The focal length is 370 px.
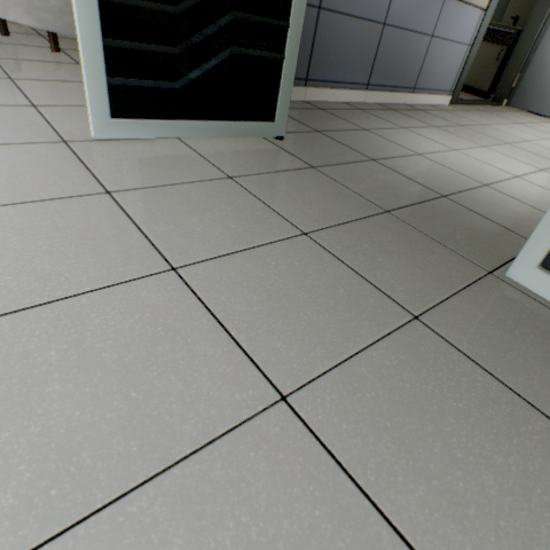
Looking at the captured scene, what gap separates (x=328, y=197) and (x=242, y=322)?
2.96 ft

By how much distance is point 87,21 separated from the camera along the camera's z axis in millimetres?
1449

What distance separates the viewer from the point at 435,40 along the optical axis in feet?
12.5

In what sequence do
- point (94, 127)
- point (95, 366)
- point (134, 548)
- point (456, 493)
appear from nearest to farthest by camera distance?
point (134, 548) < point (456, 493) < point (95, 366) < point (94, 127)

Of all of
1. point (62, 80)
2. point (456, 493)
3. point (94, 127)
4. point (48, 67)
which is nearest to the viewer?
point (456, 493)

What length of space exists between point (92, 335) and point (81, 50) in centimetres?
124

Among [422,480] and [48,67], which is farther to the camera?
[48,67]

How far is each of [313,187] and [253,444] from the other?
4.15ft

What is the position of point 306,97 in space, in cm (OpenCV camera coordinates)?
(28, -152, 319)

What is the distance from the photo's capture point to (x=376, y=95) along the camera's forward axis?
3700 millimetres

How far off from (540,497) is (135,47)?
77.2 inches

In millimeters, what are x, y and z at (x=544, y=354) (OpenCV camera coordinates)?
(773, 229, 992)

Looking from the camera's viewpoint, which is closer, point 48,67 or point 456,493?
point 456,493

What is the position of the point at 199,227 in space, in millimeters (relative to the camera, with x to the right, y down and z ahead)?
(-246, -157, 1253)

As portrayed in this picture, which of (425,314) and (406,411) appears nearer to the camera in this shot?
(406,411)

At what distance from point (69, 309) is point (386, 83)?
385cm

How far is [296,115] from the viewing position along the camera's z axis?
8.96 ft

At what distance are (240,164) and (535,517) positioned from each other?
1622 millimetres

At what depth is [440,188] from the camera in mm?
1980

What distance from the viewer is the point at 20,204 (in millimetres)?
1194

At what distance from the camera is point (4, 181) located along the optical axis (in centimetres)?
129

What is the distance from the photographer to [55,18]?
9.05 ft

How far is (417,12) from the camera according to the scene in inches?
135
